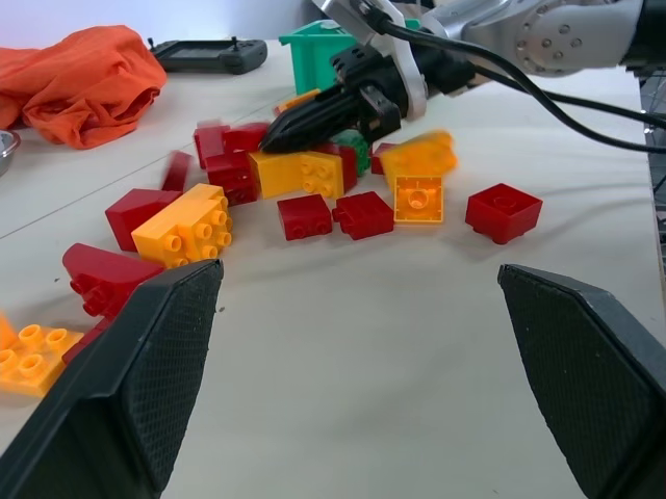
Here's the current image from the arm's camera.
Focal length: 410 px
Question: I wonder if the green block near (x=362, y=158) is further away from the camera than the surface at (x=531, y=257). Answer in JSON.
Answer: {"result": true}

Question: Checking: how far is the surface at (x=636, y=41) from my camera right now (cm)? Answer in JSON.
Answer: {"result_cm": 26.4}

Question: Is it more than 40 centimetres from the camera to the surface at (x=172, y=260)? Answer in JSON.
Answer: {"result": false}

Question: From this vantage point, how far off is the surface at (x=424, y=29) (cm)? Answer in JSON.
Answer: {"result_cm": 28.9}

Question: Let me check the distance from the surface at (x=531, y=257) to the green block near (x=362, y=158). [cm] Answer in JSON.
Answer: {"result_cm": 14.6}

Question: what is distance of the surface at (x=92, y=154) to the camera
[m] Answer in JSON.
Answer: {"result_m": 0.421}

